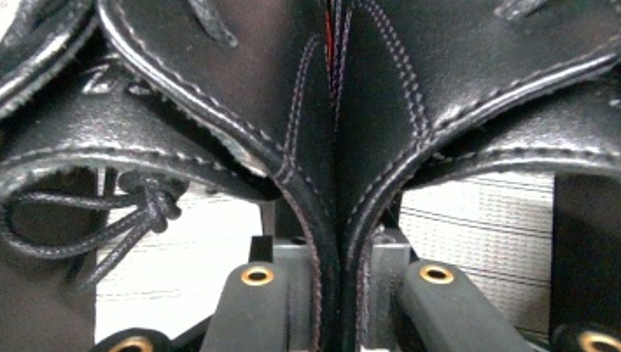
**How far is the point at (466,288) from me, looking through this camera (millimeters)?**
Around 71 millimeters.

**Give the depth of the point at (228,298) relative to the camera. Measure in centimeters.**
Around 6.5 centimeters.

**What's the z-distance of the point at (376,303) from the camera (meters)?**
Around 0.078 meters.

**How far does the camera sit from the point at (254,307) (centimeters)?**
Around 6.3 centimeters.

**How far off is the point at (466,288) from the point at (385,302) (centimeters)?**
Around 1.6 centimeters.

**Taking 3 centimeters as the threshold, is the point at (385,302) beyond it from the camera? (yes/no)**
Yes.

